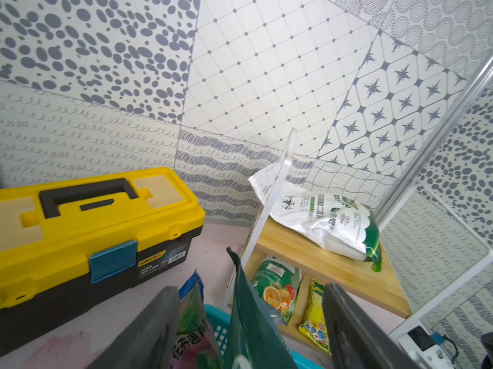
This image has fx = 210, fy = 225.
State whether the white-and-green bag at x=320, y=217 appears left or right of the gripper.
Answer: Hmm, right.
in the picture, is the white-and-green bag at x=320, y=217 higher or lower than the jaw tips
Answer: In the picture, the white-and-green bag at x=320, y=217 appears higher than the jaw tips.
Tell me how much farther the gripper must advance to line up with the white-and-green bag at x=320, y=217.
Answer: Looks like 0.261 meters.
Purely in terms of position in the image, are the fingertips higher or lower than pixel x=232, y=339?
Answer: The fingertips are higher in the image.
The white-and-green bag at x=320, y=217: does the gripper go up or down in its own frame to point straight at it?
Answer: Move down.
